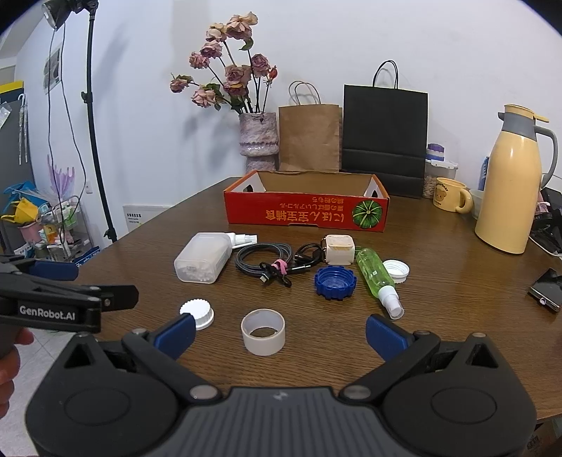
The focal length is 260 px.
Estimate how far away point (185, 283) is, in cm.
36.3
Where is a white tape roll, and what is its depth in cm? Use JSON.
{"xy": [260, 318], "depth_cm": 27.7}
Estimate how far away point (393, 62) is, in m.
0.614
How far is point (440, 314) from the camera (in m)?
0.283
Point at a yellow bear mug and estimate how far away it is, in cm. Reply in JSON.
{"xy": [451, 195], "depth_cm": 59.4}
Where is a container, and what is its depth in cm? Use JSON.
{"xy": [200, 262], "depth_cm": 35.1}
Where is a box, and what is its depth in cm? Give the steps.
Position in the image: (328, 200)
Edges: (224, 194), (388, 203)
Apparent span = √((388 − 224)² + (203 − 194)²) = 164 px
True span ≈ 32.5 cm
Depth = focal length × true span / apparent span = 260 × 32.5 / 164 = 51.5 cm
